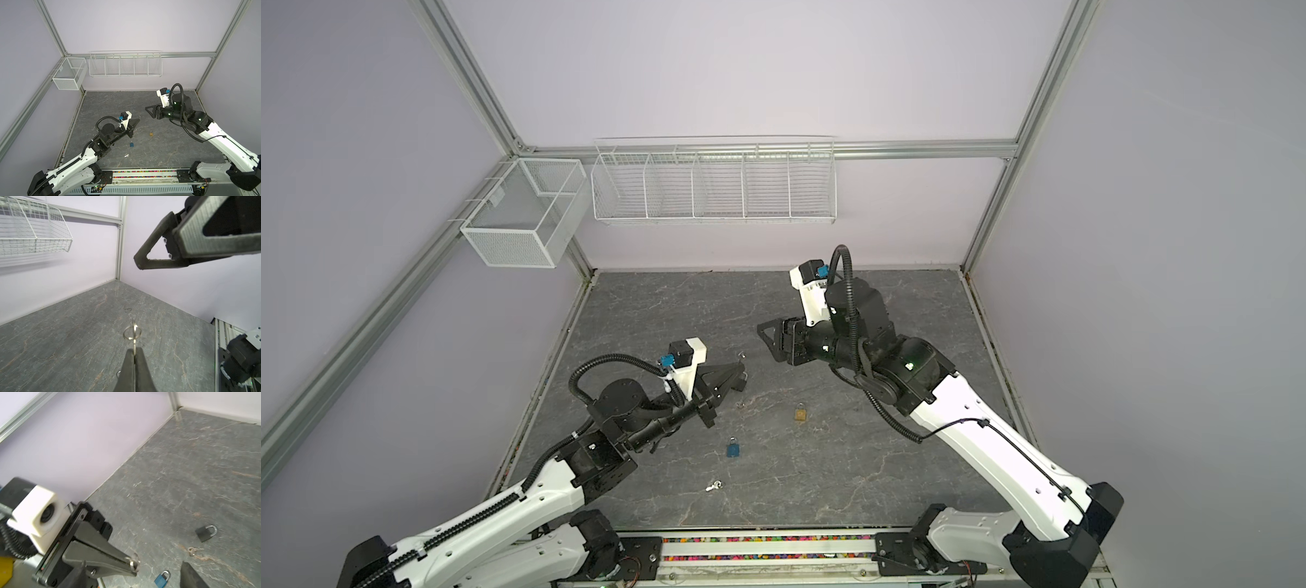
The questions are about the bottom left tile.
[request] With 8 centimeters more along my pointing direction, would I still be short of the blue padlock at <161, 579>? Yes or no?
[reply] yes
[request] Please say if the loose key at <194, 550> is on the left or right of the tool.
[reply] Right for the loose key at <194, 550>.
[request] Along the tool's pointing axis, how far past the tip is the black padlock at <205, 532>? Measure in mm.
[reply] 244 millimeters or so.
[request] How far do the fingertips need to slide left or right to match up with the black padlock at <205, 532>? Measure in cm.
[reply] Around 19.8 centimeters right.
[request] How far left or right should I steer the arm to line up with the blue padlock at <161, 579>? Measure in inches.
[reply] Close to 3.0 inches right.
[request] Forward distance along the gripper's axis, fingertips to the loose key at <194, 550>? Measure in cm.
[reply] 22.3 centimeters forward.
